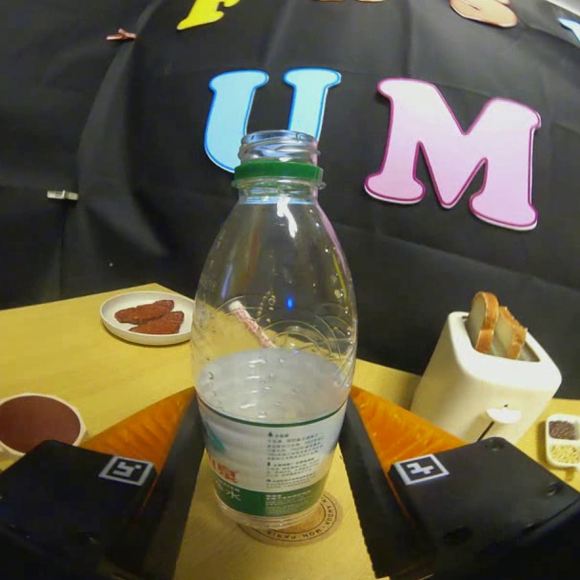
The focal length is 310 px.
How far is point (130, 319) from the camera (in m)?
0.51
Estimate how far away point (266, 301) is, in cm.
9.6
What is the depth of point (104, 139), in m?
0.86
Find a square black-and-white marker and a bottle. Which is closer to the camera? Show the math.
Square black-and-white marker: pixel (417, 470), depth ≈ 6.3 cm
Bottle: pixel (273, 322), depth ≈ 9.5 cm
Compare the depths: 6.3 < 9.5
Closer: square black-and-white marker
